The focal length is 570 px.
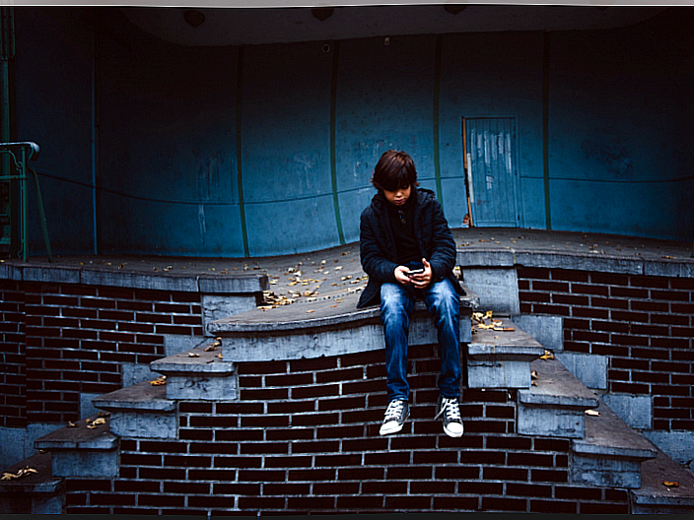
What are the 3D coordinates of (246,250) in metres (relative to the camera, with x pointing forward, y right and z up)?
(6.98, -1.23, 0.12)

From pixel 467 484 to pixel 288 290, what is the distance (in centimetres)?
243

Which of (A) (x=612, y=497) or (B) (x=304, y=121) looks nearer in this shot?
(A) (x=612, y=497)

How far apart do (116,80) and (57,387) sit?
361 centimetres

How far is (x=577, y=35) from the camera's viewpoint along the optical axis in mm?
6446

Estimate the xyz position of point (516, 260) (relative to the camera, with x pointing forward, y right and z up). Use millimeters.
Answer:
(3728, 1118, -3)

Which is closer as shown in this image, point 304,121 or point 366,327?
point 366,327

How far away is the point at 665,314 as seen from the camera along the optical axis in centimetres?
369

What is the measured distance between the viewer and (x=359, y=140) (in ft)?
22.5

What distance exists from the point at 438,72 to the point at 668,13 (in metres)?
2.44

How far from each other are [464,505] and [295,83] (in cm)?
525

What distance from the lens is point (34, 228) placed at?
4.95 metres

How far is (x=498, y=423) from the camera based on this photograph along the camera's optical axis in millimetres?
2957

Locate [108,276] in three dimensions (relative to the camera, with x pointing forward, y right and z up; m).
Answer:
(4.17, -1.74, -0.12)

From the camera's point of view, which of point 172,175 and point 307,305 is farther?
point 172,175

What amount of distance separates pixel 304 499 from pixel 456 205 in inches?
174

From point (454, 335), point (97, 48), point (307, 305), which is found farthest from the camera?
point (97, 48)

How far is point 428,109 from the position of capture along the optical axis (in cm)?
679

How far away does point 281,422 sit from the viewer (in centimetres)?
315

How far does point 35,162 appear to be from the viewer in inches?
205

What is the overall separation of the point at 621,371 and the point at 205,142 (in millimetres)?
5192

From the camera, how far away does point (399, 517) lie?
3.09 m

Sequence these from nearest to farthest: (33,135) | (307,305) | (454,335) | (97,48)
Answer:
(454,335) → (307,305) → (33,135) → (97,48)
